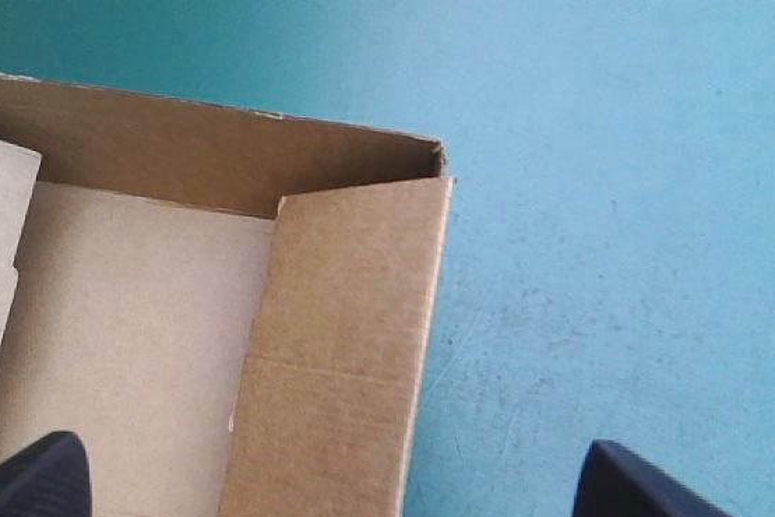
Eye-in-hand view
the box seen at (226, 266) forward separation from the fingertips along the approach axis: 26 cm.
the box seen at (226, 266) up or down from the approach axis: Down.
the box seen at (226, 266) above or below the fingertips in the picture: Above.
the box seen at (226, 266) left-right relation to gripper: Left.
